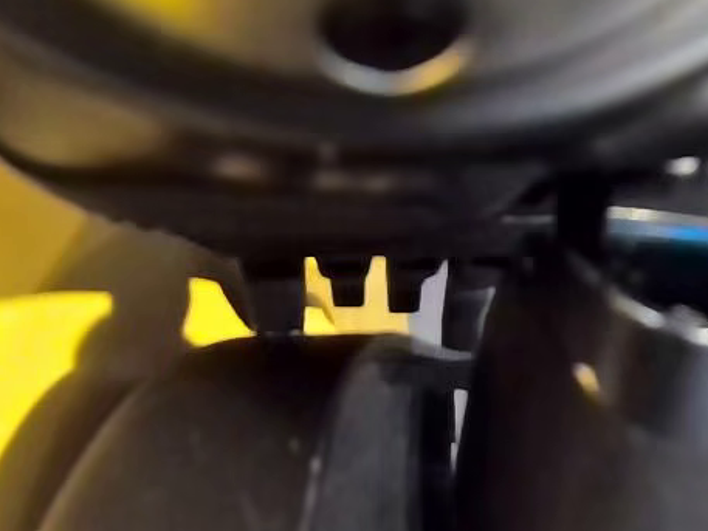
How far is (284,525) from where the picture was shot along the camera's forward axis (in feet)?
0.187

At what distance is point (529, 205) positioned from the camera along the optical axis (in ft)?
0.204

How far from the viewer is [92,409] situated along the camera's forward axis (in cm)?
9.3

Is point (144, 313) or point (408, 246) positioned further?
point (144, 313)

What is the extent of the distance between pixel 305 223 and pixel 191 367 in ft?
0.109

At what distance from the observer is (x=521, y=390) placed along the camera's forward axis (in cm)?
5.7

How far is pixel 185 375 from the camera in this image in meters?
0.078

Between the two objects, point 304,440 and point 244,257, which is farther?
point 244,257

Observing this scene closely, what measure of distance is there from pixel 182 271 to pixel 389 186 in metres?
0.084

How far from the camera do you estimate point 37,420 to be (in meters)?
0.083

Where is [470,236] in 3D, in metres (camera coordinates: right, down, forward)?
(0.019, -0.005, 0.074)

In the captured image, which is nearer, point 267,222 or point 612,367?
point 612,367

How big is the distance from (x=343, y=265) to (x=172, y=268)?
4.7cm

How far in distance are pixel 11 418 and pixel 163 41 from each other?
0.071 meters

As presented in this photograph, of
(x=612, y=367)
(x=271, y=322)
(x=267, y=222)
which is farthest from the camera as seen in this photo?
(x=271, y=322)

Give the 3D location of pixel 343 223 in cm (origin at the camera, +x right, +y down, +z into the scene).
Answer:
(-0.2, -0.6, 7.1)

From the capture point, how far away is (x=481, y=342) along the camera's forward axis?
6.9 centimetres

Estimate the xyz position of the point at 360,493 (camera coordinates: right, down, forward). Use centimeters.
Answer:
(0.1, 3.5, 6.8)

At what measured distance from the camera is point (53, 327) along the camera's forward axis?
9.0 cm

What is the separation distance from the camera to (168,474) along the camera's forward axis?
63 mm

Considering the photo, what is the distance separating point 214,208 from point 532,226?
0.146ft

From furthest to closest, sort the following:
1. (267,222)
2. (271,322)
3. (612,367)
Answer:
(271,322) > (267,222) > (612,367)

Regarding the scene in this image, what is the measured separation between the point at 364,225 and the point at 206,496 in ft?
0.148
